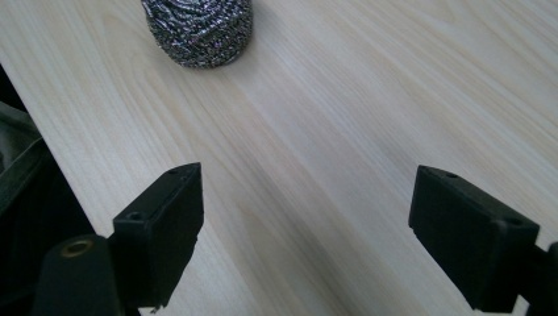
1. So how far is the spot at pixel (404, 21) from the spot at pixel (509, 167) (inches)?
Approximately 4.1in
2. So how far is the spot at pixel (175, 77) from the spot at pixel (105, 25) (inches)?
Approximately 2.5in
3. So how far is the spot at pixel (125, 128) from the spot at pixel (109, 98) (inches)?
Approximately 0.9in
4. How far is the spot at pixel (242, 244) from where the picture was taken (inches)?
Approximately 5.7in
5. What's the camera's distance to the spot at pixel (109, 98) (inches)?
Approximately 6.6in
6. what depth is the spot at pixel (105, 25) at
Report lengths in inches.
Approximately 7.2in
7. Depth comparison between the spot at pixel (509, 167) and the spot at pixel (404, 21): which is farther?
The spot at pixel (404, 21)
